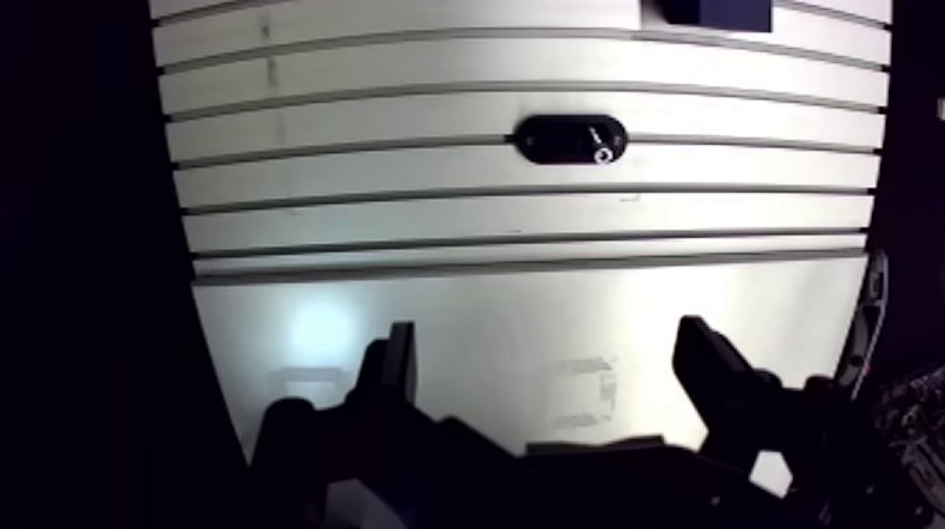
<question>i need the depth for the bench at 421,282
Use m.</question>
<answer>0.54 m</answer>
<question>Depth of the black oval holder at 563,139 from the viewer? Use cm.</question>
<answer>47 cm</answer>
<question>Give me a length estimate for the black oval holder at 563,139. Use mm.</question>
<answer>114 mm</answer>
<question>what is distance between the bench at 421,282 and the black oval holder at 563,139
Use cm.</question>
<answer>19 cm</answer>
